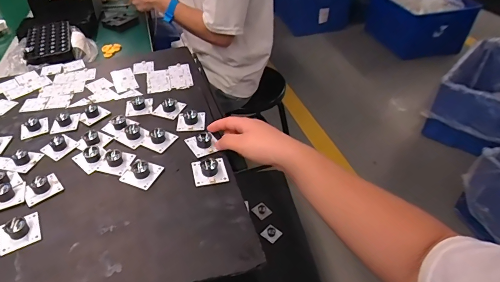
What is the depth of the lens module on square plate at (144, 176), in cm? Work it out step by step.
Endpoints: (119, 180), (164, 168)
Actual size: about 6.1 cm
Size in pixels = sqrt((164 - 119)^2 + (180 - 168)^2) = 47 px
Focal length: about 330 px
Distance from the camera = focal length * actual size / size in pixels = 330 * 6.1 / 47 = 42.8 cm
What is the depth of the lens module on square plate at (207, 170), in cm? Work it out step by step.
Endpoints: (193, 175), (225, 168)
Actual size: about 4.3 cm
Size in pixels = sqrt((225 - 193)^2 + (175 - 168)^2) = 33 px
Distance from the camera = focal length * actual size / size in pixels = 330 * 4.3 / 33 = 43.0 cm
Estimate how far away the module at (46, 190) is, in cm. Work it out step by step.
Endpoints: (25, 200), (60, 182)
Actual size: about 5.1 cm
Size in pixels = sqrt((60 - 25)^2 + (200 - 182)^2) = 39 px
Distance from the camera = focal length * actual size / size in pixels = 330 * 5.1 / 39 = 43.2 cm
